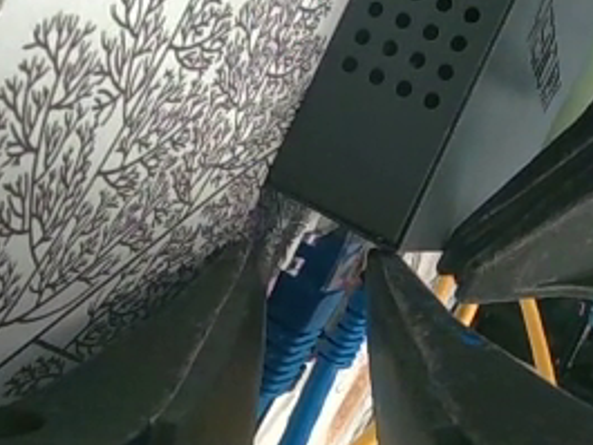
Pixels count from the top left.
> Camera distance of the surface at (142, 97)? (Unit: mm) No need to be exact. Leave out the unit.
99
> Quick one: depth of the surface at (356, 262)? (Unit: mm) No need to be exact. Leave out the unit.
174
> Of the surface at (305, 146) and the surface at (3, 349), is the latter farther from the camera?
Nope
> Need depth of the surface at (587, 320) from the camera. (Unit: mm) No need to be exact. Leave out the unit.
562
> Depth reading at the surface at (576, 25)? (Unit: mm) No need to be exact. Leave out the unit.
201
